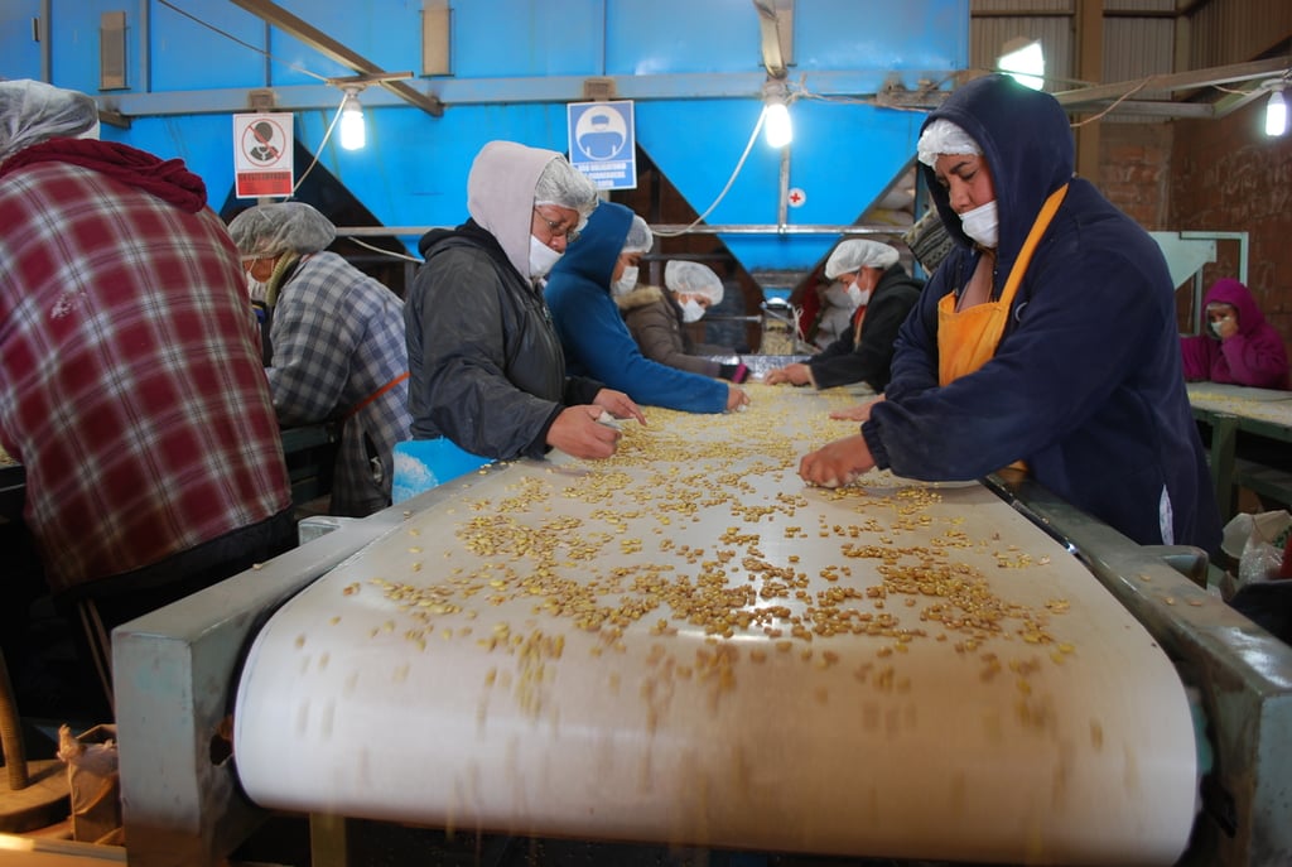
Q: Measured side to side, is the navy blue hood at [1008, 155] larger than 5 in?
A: Yes.
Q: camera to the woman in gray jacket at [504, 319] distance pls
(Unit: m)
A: The depth is 2.133 m.
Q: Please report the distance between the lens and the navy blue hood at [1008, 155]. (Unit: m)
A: 1.692 m or so.
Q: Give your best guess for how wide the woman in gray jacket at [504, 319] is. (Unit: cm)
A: Maybe 51.1 cm.
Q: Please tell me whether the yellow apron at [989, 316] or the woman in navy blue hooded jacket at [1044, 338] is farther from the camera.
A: My answer is the yellow apron.
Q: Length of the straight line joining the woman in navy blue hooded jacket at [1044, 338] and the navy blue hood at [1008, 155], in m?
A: It's about 0.366 m.
